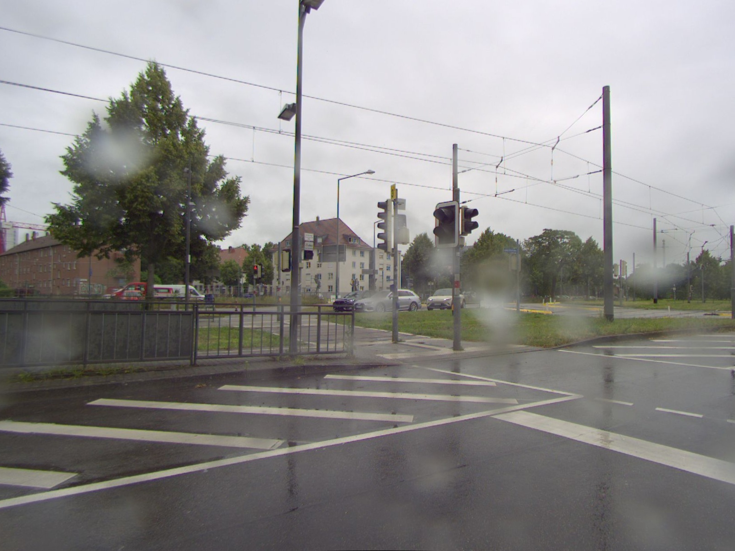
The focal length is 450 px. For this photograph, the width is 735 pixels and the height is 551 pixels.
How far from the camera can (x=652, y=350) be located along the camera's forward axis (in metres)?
9.45

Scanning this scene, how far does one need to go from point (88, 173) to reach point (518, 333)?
25667mm

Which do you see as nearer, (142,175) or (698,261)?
(142,175)

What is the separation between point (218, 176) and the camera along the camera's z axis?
30.6m

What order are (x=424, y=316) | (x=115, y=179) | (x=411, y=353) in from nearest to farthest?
(x=411, y=353) < (x=424, y=316) < (x=115, y=179)

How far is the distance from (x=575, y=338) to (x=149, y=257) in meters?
26.0

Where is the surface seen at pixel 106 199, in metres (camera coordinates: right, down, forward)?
(-16.05, -4.51, 28.46)

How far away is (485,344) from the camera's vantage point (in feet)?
33.6

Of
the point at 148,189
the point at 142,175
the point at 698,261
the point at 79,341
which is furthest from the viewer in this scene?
the point at 698,261

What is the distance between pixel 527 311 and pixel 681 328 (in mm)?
10849

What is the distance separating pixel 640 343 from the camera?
1026 centimetres

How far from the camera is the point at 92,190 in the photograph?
2590cm

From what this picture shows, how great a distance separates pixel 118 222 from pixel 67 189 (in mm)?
3014

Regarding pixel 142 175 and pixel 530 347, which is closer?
pixel 530 347

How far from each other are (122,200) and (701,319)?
28.6 m

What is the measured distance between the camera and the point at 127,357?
6.66 meters

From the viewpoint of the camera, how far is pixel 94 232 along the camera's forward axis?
2735cm

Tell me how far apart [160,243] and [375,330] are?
66.0 feet

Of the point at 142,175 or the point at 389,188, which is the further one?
the point at 142,175

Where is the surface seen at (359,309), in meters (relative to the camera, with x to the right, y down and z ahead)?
(-0.36, 1.63, 22.89)

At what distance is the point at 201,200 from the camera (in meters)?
29.1

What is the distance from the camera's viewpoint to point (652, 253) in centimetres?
4722

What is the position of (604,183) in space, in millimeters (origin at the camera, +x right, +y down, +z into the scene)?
(8850, -3274, 16590)
